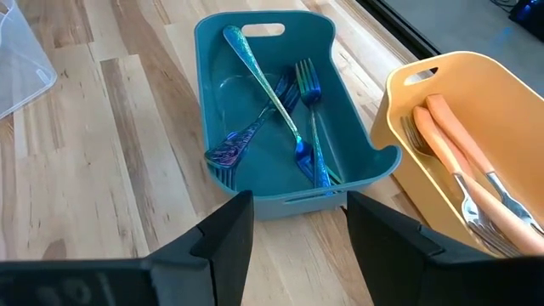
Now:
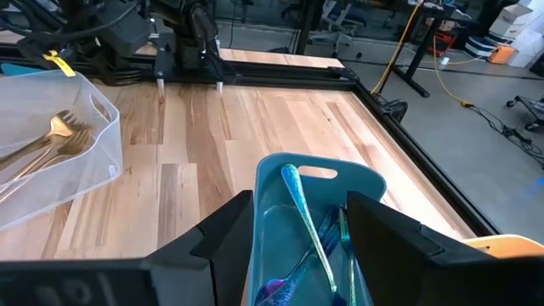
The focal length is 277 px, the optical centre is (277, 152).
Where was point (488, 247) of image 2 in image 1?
[435, 70]
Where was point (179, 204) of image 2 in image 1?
[131, 96]
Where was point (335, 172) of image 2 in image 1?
[282, 27]
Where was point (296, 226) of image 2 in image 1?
[254, 93]
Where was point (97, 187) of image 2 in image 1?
[34, 96]
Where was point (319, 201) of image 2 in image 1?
[272, 63]
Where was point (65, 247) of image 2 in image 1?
[23, 155]
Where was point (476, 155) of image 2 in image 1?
[444, 16]
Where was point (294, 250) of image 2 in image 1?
[256, 113]
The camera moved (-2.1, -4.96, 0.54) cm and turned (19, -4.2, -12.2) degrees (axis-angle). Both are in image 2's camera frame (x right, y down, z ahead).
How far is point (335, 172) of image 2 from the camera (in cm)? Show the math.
Same point in image 1: (282, 27)
Lens distortion: small
Corrected for the turn = (282, 27) rotated by (-19, 4.2, 12.2) degrees = (316, 131)
Disparity in y = 131 − 172 = -41 px
Pixels from centre = 131 − 152 = -21 px
Depth = (focal length × move down − pixels from centre × move ahead) / disparity = (277 × (-4.96) − (-21) × 0.54) / (-41) = (-1373.92 − (-11.34)) / (-41) = -1362.58 / (-41) = 33.2 cm
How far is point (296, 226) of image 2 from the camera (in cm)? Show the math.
Same point in image 1: (254, 93)
Lens distortion: small
Corrected for the turn = (254, 93) rotated by (-19, 4.2, 12.2) degrees = (278, 184)
Disparity in y = 184 − 226 = -42 px
Pixels from centre = 184 − 152 = 32 px
Depth = (focal length × move down − pixels from centre × move ahead) / disparity = (277 × (-4.96) − 32 × 0.54) / (-42) = (-1373.92 − 17.28) / (-42) = -1391.2 / (-42) = 33.1 cm
